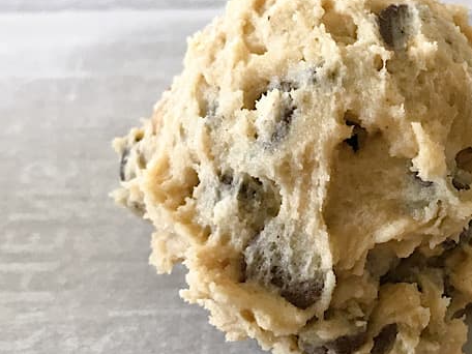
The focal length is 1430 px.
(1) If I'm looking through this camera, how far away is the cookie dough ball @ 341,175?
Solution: Approximately 16.1 centimeters
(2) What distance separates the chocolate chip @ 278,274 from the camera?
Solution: Approximately 16.1 centimeters
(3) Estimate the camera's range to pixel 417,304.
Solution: Approximately 16.4 centimeters
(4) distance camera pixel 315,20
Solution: Approximately 16.6 centimeters
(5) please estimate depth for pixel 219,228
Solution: Approximately 16.2 centimeters
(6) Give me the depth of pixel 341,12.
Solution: Approximately 16.8 centimeters
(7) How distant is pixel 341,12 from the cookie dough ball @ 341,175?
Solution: Approximately 2.0 centimeters
